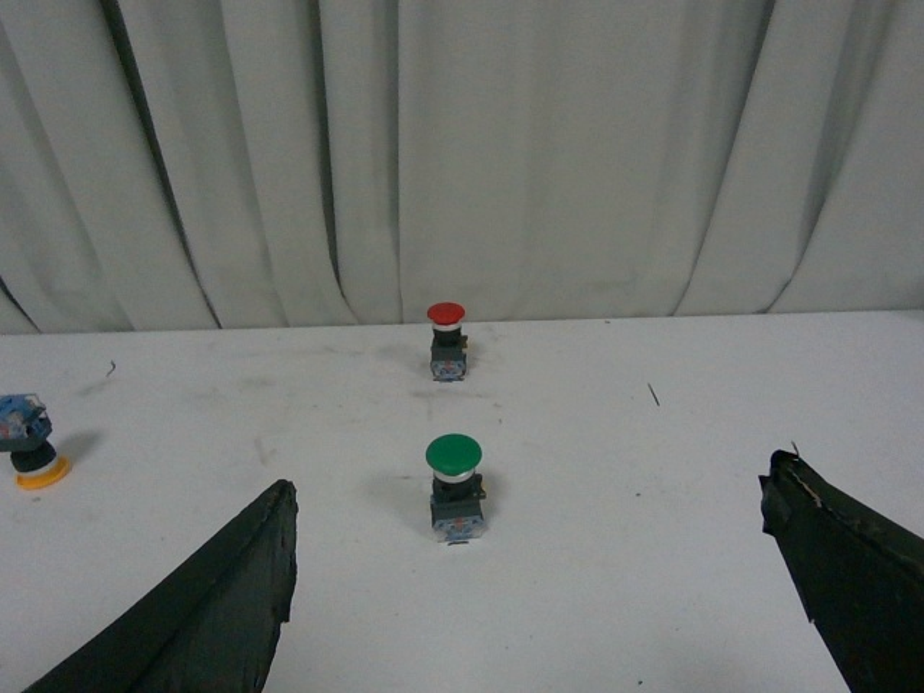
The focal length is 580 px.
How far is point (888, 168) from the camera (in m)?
0.589
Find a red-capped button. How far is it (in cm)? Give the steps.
Position in the image: (443, 314)
Opposite edges: (428, 314), (464, 314)
Apparent size = 464 - 428 = 36 px
Actual size ≈ 3.7 cm
Distance = focal length × actual size / apparent size = 580 × 3.7 / 36 = 59.6 cm
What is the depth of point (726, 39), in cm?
52.8
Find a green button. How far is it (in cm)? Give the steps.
Position in the image: (454, 454)
Opposite edges: (431, 465), (477, 442)
Apparent size = √((477 - 431)² + (465 - 442)²) = 51 px
Actual size ≈ 3.7 cm
Distance = focal length × actual size / apparent size = 580 × 3.7 / 51 = 42.1 cm
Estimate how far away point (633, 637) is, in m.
0.355
